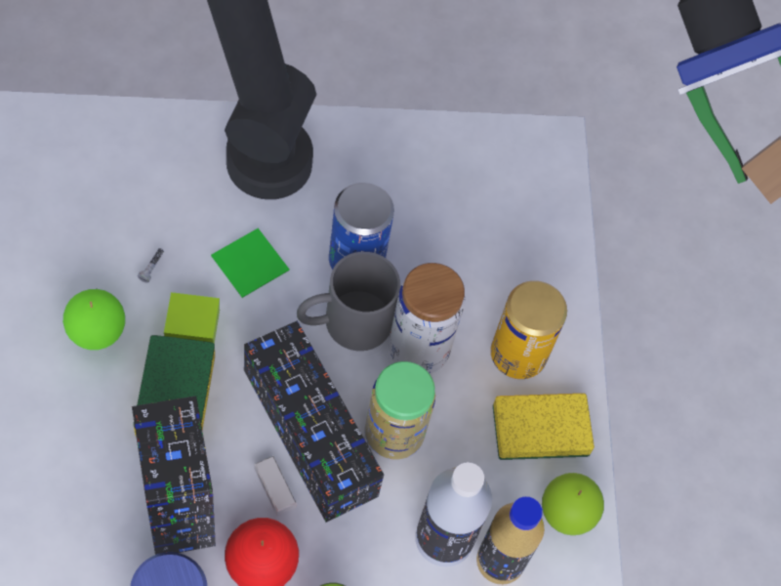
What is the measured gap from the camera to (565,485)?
1.539m

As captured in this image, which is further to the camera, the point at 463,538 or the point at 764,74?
the point at 764,74

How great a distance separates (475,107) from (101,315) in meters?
1.170

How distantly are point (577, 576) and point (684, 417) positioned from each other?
0.851m

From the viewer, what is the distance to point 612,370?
7.814 feet

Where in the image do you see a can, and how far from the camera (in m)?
(360, 222), 1.589 m

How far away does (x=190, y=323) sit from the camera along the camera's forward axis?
161.6 cm

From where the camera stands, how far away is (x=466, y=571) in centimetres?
154.7

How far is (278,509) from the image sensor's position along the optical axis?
1542 mm

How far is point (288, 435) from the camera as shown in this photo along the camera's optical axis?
60.93 inches

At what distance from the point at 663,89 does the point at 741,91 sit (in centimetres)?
14.5

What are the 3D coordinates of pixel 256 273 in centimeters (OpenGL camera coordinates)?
(-15.4, 2.2, -168.2)

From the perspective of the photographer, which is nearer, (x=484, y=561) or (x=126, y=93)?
(x=484, y=561)

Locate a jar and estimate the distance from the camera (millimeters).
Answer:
(427, 315), 1518 millimeters

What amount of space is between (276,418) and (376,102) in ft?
3.673

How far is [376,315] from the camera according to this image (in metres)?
1.579

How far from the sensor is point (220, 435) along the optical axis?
1592 mm

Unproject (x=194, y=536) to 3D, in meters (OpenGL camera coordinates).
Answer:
(-0.199, -0.248, -1.491)
